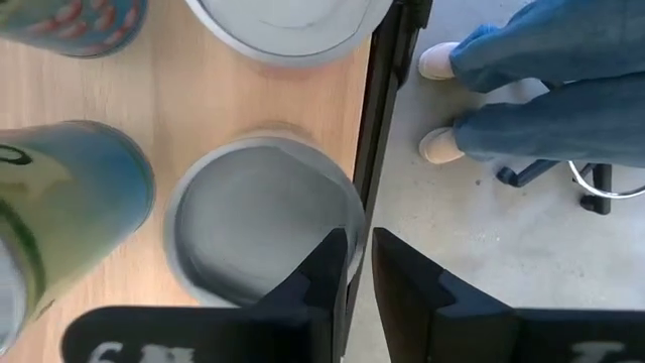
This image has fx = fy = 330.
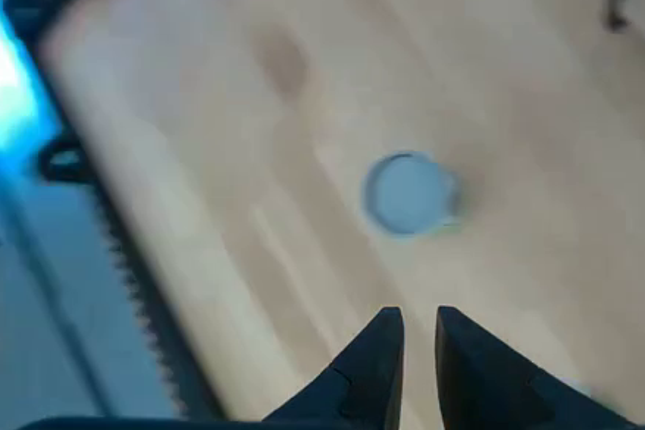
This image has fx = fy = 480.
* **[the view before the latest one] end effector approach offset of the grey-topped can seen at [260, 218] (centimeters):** 2.9
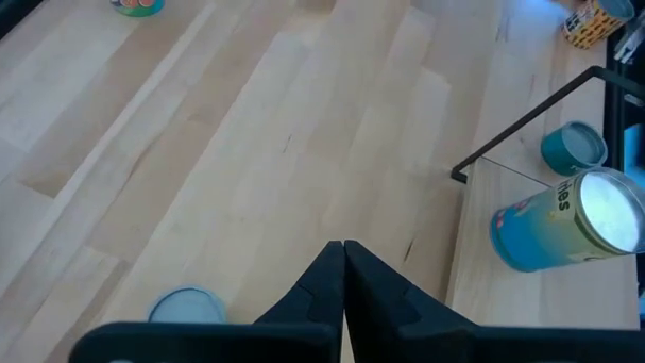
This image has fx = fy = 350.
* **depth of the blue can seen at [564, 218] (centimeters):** 26.7
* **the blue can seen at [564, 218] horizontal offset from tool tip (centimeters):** right by 19.1
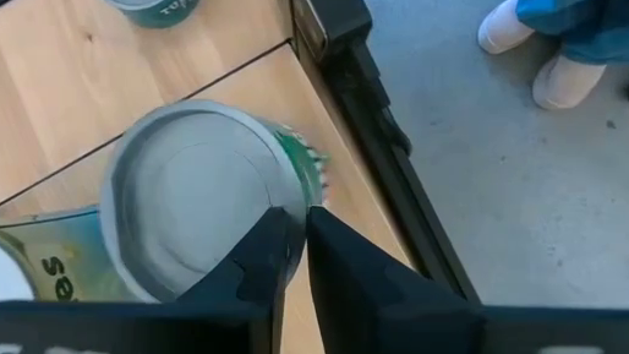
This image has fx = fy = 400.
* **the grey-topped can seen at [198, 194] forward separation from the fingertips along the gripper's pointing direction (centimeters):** 1.0
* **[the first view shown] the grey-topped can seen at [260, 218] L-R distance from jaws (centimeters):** left by 3.8
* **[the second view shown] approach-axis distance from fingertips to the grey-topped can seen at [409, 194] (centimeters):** 25.9
